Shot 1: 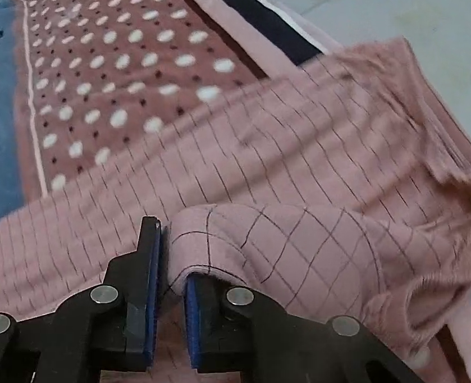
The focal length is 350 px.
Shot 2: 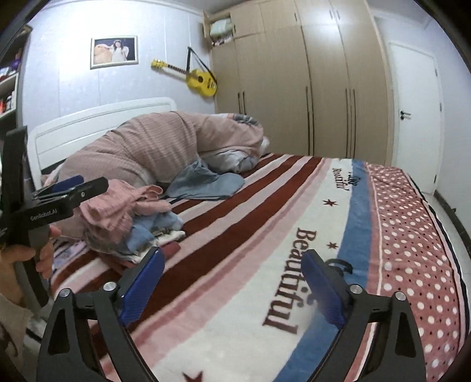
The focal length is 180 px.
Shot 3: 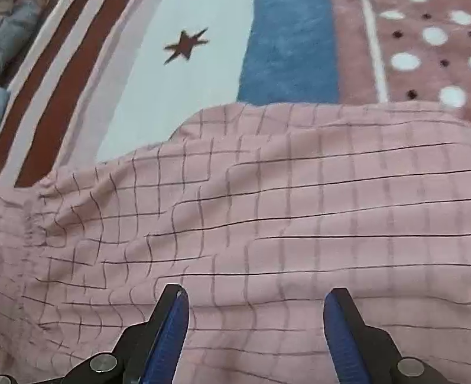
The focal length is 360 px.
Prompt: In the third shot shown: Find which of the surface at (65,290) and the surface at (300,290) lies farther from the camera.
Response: The surface at (65,290)

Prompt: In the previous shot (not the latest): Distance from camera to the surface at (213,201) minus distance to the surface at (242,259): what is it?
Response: 30.2 cm

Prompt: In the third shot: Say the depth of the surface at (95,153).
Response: 32.6 cm

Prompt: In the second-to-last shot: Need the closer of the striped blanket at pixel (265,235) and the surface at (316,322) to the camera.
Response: The surface at (316,322)

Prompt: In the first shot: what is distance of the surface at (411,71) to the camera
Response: 24.3 cm

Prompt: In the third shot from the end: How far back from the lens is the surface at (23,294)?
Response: 25.5 cm

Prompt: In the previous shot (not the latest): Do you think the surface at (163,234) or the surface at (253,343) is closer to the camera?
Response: The surface at (253,343)

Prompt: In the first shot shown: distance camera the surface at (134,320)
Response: 7.5 cm

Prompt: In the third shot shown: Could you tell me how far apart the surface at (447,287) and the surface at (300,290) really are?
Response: 6.3 cm

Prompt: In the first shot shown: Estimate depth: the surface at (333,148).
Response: 25.2 cm

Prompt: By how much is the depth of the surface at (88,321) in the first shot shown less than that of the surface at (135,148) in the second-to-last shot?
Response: 52.9 cm

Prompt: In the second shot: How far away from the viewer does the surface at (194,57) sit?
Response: 173.9 cm

